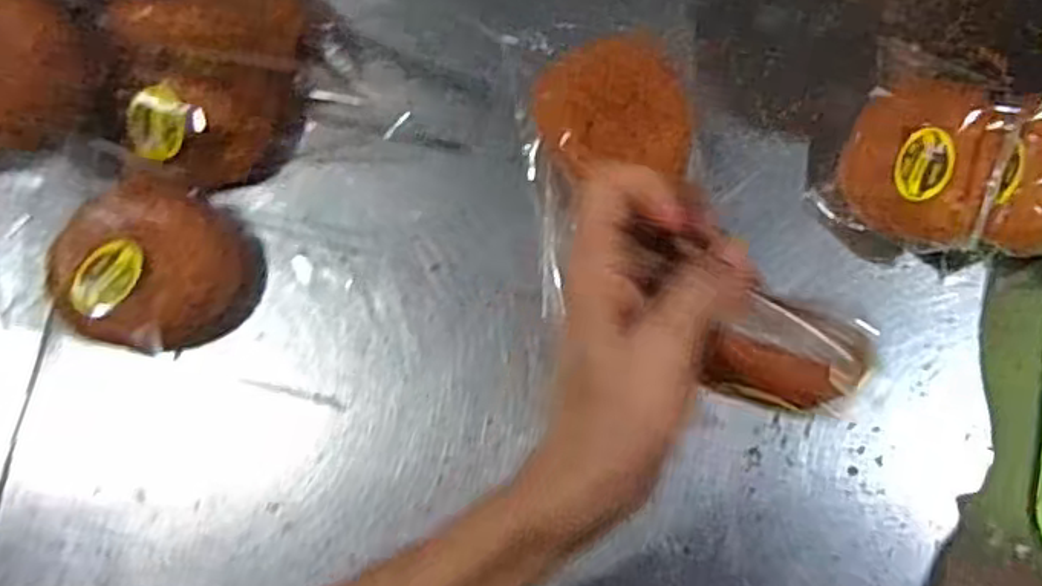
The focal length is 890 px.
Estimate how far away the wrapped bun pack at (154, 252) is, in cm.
50.2
